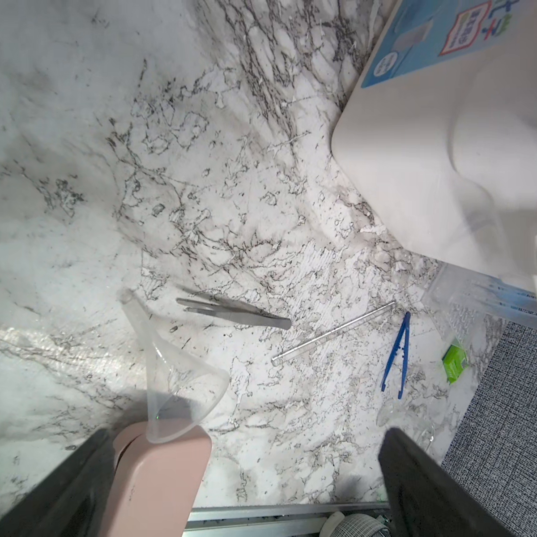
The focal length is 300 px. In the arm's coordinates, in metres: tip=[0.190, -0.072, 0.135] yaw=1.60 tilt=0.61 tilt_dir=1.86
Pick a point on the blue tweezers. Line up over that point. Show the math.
Blue tweezers: at (404, 325)
Where the gripper would land: (134, 308)
Error right in the picture: about 0.345 m
Error up in the picture: about -0.108 m
Picture right, in the arm's axes = (cos(yaw), sin(yaw)) = (cos(1.60), sin(1.60)) = (-0.029, 1.000)
Picture up, in the arm's axes = (-sin(yaw), cos(yaw)) = (-1.000, -0.029)
Move = error right * picture right + error up * picture up = 0.345 * (-0.029, 1.000) + (-0.108) * (-1.000, -0.029) = (0.098, 0.348) m
Goal = tip + move = (0.190, -0.072) + (0.098, 0.348) = (0.288, 0.276) m
Length of the move = sqrt(0.098^2 + 0.348^2) = 0.362 m
Lined up already (within 0.02 m)? 0.362 >= 0.02, so no
